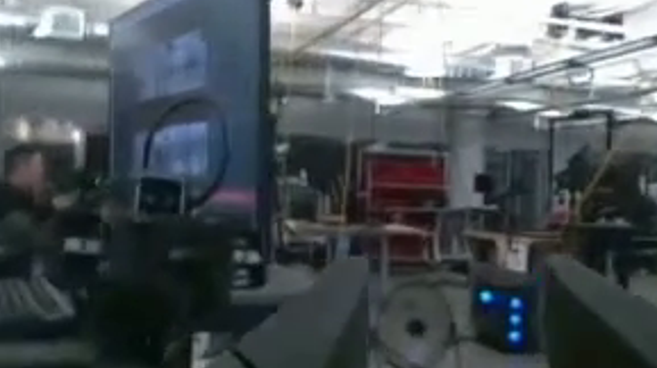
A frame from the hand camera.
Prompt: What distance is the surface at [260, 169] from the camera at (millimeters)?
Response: approximately 1063 millimeters

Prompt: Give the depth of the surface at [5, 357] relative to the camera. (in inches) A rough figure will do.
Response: approximately 42 inches

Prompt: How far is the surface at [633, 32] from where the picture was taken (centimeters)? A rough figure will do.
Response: approximately 634 centimeters

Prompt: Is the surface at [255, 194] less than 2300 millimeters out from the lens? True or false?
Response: true

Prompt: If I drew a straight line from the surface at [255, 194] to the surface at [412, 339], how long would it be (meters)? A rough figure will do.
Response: approximately 3.77 meters

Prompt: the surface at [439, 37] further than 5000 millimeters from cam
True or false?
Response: true

